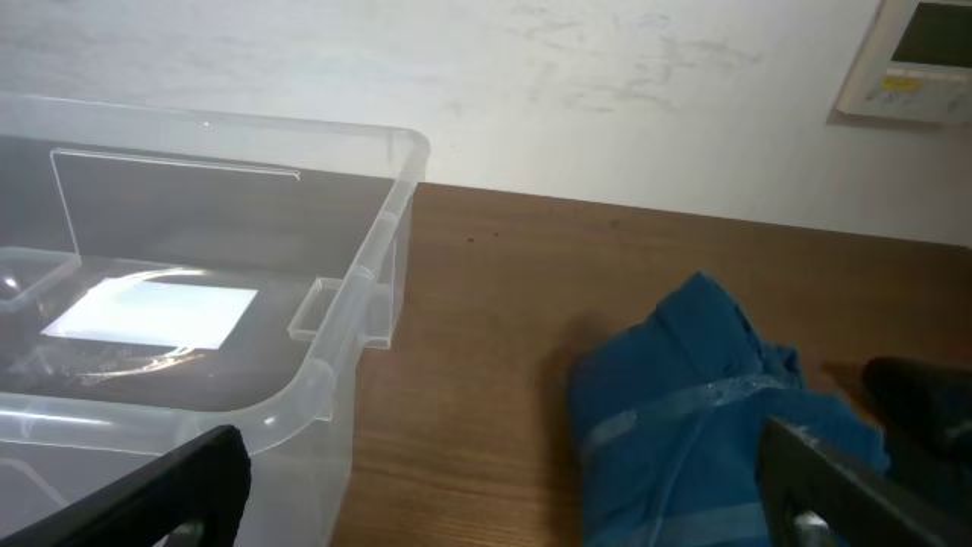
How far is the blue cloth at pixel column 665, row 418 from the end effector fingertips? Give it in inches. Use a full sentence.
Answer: The distance separating the blue cloth at pixel column 665, row 418 from the fingertips is 6.7in.
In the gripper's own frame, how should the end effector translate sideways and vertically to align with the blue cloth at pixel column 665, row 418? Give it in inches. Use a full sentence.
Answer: To center the blue cloth at pixel column 665, row 418 on the tool axis, the gripper moves 3.5in to the right and 3.6in down.
